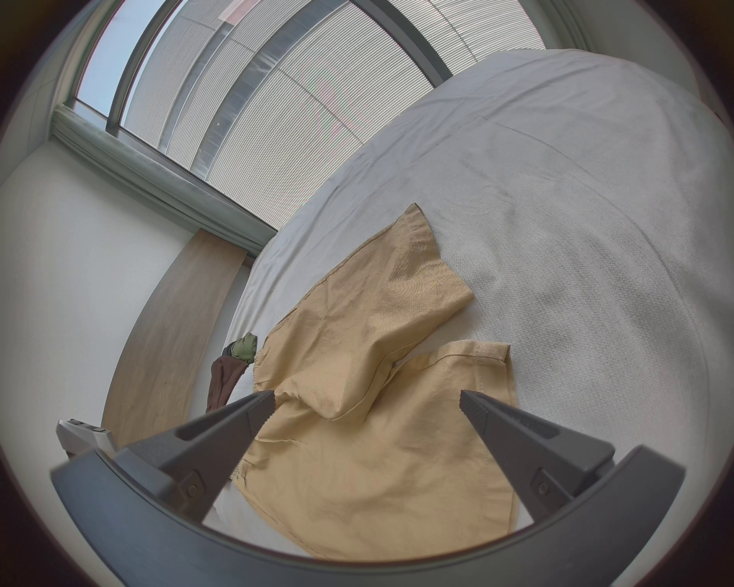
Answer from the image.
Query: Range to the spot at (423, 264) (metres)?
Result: 0.199
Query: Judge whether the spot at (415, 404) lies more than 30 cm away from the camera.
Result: Nope
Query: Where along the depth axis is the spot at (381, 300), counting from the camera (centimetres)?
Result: 18.5
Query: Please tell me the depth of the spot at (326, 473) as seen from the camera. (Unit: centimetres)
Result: 18.2
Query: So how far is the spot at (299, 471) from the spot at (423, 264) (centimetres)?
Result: 31.8
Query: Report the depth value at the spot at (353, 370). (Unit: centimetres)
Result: 17.0
